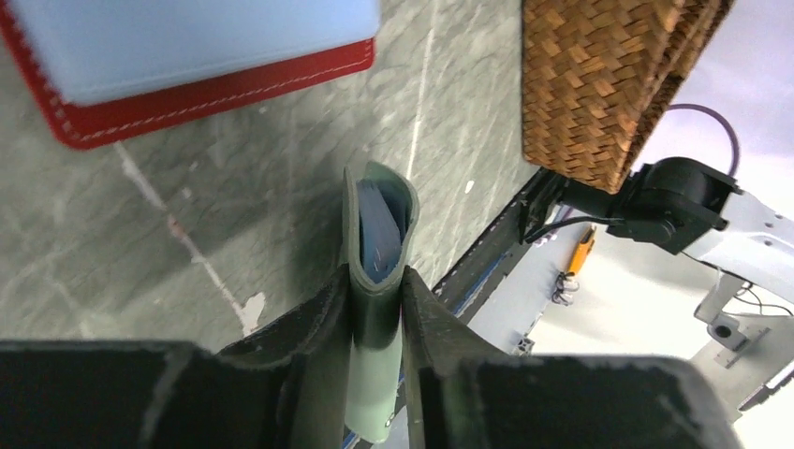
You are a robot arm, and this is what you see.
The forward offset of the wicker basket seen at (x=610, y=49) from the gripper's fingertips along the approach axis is 134 mm.
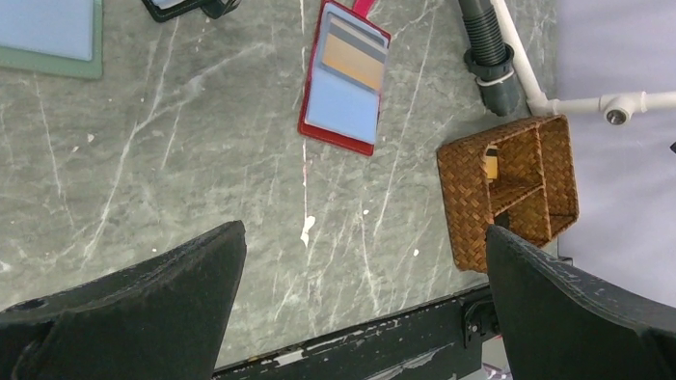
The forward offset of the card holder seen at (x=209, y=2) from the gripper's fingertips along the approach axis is 281 mm.
